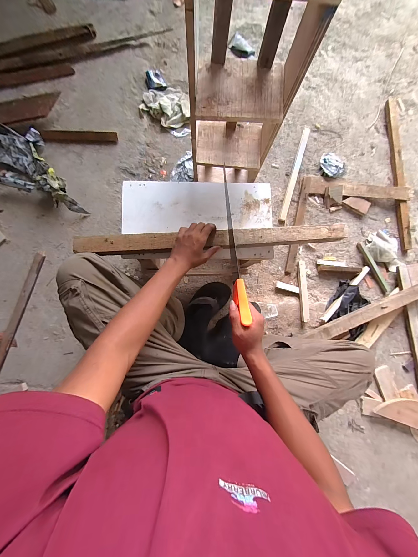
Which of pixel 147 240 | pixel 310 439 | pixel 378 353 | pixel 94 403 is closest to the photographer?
pixel 94 403

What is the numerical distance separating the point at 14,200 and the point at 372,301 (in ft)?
4.823

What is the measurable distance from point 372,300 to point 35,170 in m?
1.423

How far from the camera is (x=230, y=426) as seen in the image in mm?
284

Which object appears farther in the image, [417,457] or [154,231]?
[417,457]

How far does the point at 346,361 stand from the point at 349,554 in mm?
462

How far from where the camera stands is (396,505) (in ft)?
2.681

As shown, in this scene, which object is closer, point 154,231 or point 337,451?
point 154,231

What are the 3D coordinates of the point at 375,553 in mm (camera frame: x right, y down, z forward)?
(153, 252, 198)

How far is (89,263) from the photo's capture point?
1.579ft

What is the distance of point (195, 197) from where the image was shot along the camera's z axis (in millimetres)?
620

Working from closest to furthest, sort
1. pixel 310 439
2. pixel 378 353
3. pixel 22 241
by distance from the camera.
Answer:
pixel 310 439 → pixel 22 241 → pixel 378 353

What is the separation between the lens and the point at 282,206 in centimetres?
91.2

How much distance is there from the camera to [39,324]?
30.67 inches

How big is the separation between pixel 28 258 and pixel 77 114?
60.0 centimetres

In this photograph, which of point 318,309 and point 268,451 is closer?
point 268,451

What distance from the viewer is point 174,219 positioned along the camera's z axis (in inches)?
24.11

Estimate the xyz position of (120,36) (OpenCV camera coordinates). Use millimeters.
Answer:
(-366, -1006, 896)

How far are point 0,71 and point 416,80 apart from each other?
5.883 ft

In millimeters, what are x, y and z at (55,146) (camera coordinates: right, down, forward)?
(-600, -517, 844)

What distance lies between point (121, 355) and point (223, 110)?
547mm

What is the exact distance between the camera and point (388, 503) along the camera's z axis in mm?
823

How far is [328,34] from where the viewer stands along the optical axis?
3.284 feet
